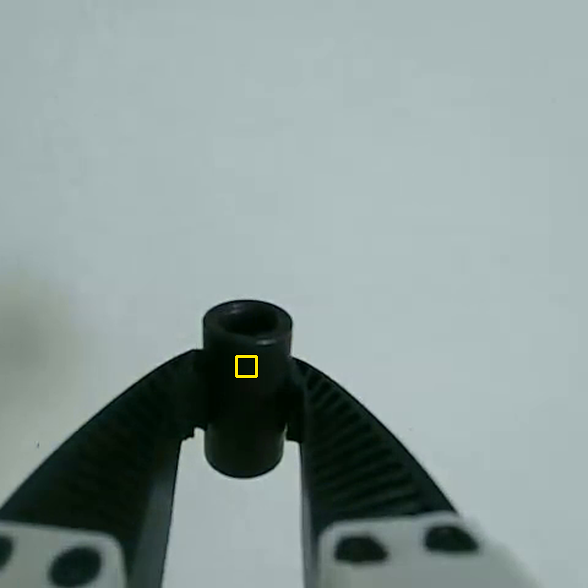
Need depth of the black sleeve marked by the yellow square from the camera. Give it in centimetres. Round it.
12 cm
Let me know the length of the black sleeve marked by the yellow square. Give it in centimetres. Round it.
4 cm
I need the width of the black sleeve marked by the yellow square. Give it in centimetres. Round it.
2 cm
